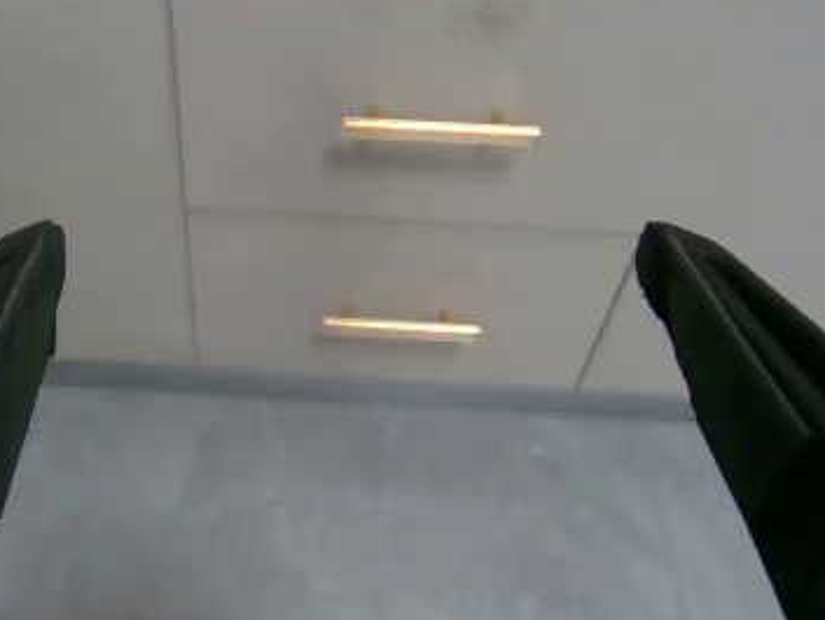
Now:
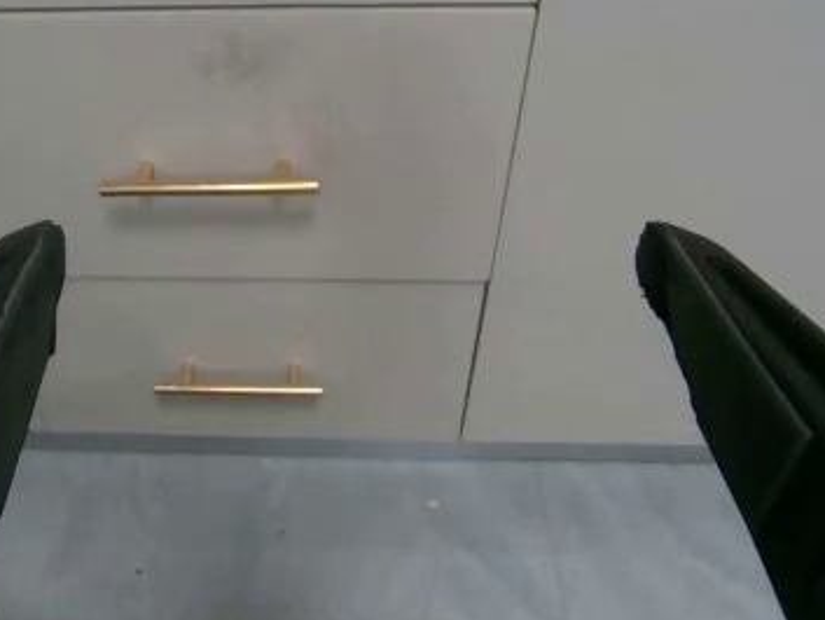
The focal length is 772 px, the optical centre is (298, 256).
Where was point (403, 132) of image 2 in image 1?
[611, 94]
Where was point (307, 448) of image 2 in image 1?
[422, 397]
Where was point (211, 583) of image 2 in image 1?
[347, 512]
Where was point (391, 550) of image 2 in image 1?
[509, 490]
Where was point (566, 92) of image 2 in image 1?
[760, 68]
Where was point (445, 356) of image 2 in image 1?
[582, 309]
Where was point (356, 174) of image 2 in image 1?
[558, 130]
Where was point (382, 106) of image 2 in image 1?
[601, 68]
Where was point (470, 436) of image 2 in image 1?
[587, 385]
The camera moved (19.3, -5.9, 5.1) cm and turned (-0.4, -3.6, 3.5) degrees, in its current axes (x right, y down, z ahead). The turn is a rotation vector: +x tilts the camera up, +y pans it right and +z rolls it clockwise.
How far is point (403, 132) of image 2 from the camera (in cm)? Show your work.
Same point in image 1: (611, 94)
Lens distortion: small
Corrected for the turn = (611, 94) rotated by (0.4, 3.6, -3.5) degrees = (658, 63)
Disparity in x = 658 − 403 = 255 px
Pixels from centre = 658 − 298 = 360 px
Depth = (focal length × move right − pixels from centre × move ahead) ÷ disparity = (772 × 19.3 − 360 × 5.1) ÷ 255 = (14899.6 − 1836) ÷ 255 = 13063.6 ÷ 255 = 51.2 cm
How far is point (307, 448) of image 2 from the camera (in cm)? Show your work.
Same point in image 1: (422, 397)
Lens distortion: small
Corrected for the turn = (422, 397) rotated by (0.4, 3.6, -3.5) degrees = (480, 384)
Disparity in x = 480 − 307 = 173 px
Pixels from centre = 480 − 298 = 182 px
Depth = (focal length × move right − pixels from centre × move ahead) ÷ disparity = (772 × 19.3 − 182 × 5.1) ÷ 173 = (14899.6 − 928.2) ÷ 173 = 13971.4 ÷ 173 = 80.8 cm
